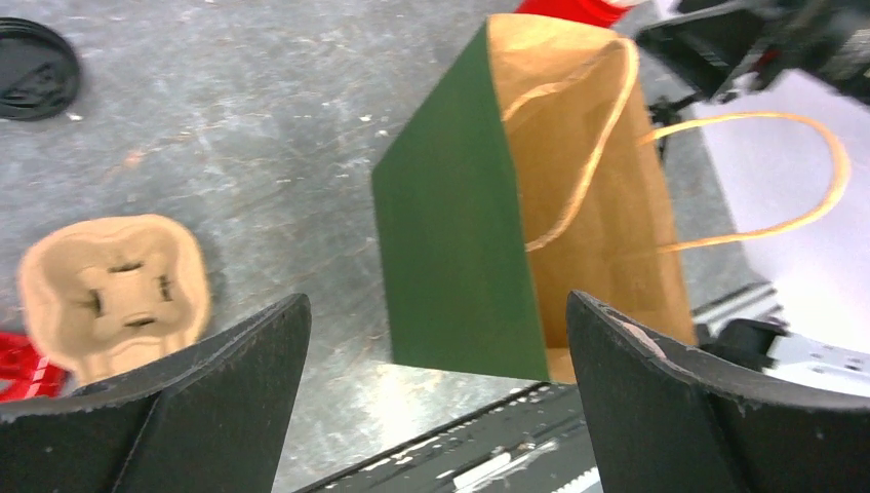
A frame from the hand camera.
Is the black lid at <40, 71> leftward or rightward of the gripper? left
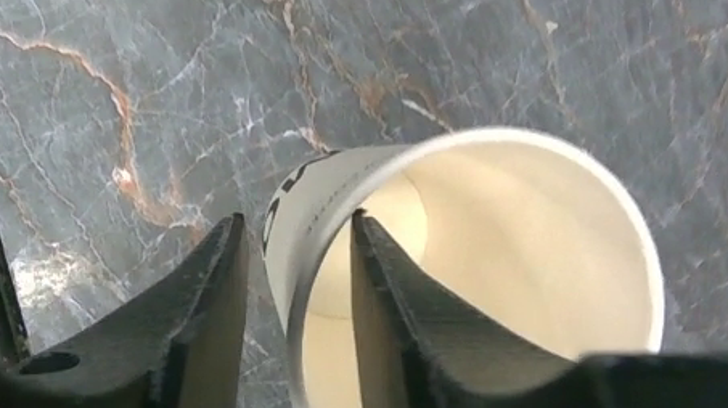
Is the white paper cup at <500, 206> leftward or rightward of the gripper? right
